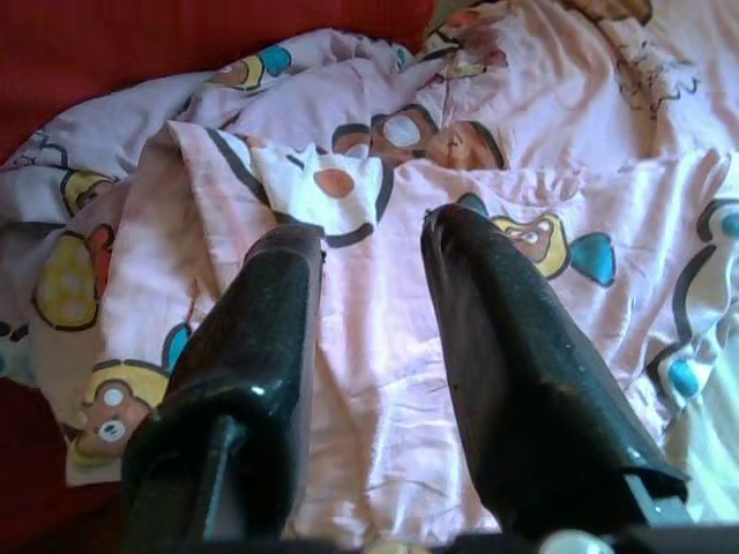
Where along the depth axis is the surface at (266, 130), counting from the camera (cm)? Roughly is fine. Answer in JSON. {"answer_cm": 39}
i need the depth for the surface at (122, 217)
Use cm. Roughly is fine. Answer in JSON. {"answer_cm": 31}
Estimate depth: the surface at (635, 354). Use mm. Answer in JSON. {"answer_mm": 339}
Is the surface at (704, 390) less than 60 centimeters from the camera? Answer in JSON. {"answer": true}
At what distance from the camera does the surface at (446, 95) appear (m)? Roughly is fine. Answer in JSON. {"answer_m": 0.53}
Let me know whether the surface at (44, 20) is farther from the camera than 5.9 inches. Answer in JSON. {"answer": true}
